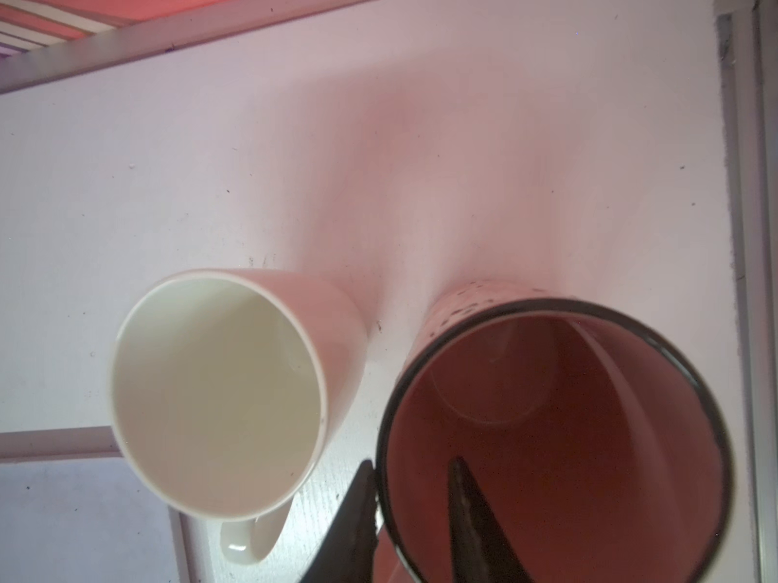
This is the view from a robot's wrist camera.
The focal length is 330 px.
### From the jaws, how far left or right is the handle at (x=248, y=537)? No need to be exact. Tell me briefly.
Roughly 6 centimetres left for the handle at (x=248, y=537).

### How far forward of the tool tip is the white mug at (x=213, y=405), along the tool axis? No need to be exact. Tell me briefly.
Approx. 5 centimetres.

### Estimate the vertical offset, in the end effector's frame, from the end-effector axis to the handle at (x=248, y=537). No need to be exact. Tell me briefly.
About 5 centimetres down.

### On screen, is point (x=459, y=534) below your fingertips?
Yes.

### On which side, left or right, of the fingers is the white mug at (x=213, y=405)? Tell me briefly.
Looks like left.

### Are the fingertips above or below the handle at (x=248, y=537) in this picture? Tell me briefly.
The fingertips appear above the handle at (x=248, y=537) in the picture.

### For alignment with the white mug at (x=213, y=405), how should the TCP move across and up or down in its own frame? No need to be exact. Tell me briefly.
It's 8 centimetres left and 2 centimetres down.

